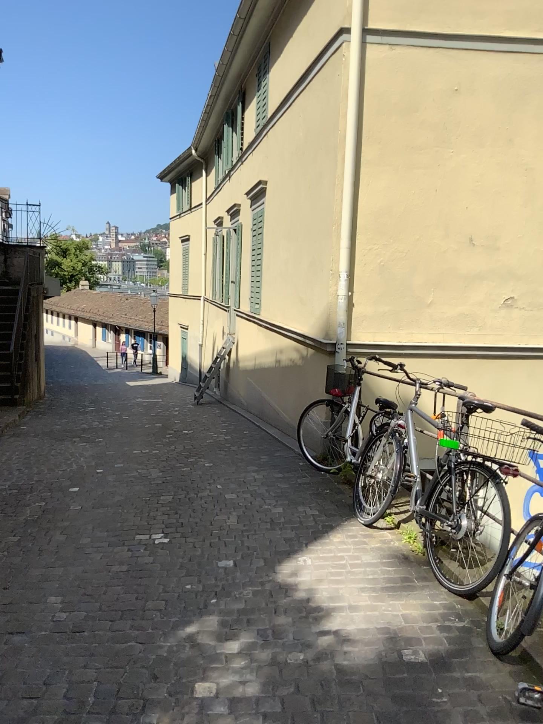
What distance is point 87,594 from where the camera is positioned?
3193 mm

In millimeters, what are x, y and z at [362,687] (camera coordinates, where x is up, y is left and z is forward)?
(-1282, -350, 2359)

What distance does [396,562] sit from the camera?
3553 mm

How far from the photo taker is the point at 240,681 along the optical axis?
241 centimetres

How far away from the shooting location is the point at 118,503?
4.71 metres

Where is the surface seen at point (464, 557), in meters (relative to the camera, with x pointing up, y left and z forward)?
(-1.15, -1.12, 3.52)

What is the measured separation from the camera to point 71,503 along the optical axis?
4.68 m

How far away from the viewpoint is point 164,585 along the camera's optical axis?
3273 mm

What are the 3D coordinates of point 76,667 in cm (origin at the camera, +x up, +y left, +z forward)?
(-129, 82, 253)

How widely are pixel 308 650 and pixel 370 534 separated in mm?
1469

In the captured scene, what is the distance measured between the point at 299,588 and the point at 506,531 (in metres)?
1.11

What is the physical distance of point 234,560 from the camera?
3.61 meters

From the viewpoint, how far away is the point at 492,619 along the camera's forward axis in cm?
279

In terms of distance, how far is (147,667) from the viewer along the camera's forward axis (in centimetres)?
252
